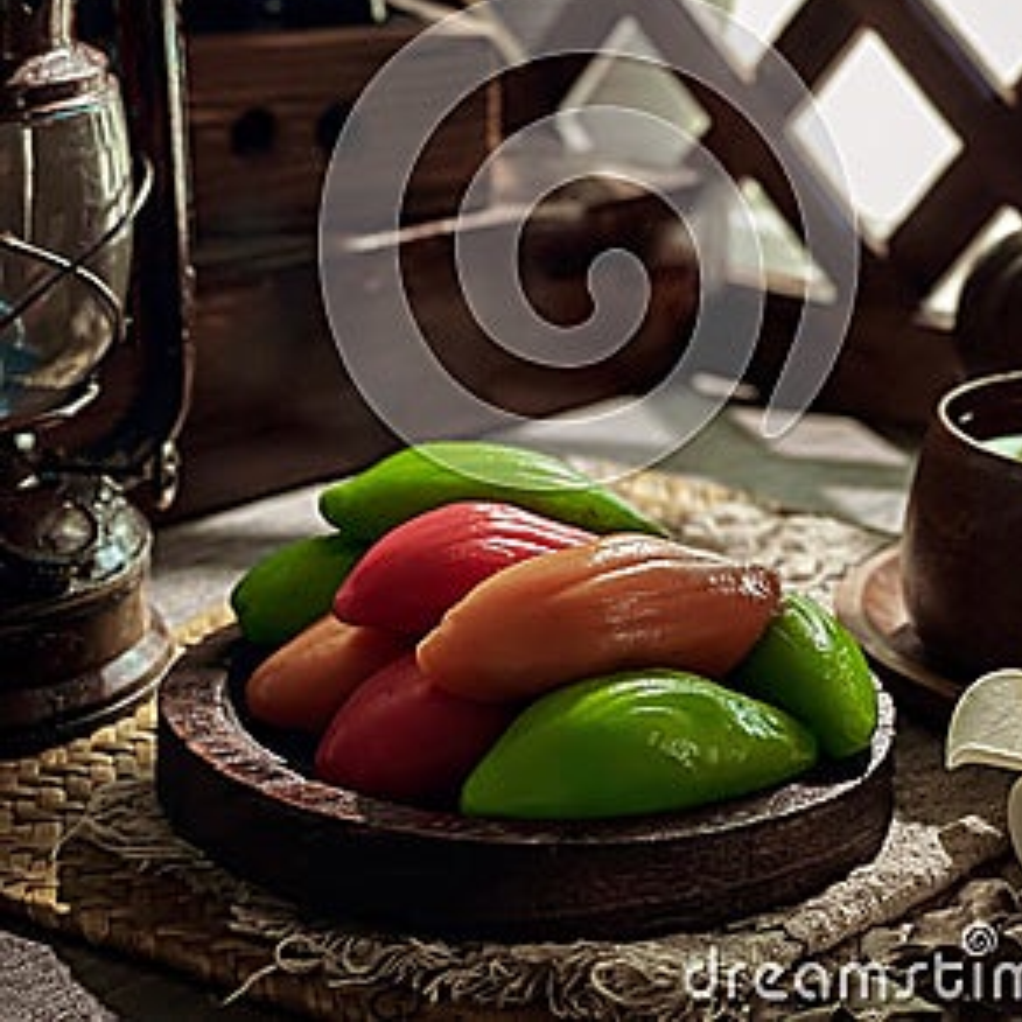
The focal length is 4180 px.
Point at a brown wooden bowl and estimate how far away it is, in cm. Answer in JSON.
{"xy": [495, 855], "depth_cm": 106.6}
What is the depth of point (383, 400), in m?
1.606
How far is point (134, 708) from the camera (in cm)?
125.9
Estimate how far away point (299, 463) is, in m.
1.555
